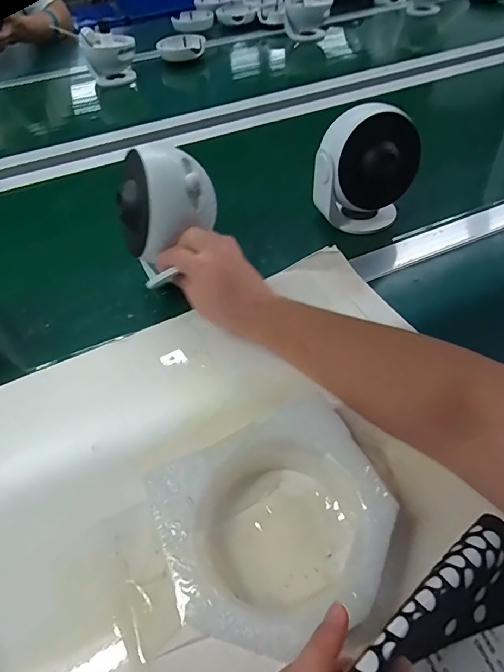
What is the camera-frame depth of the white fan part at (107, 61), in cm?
95.2
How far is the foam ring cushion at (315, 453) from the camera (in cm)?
28.6
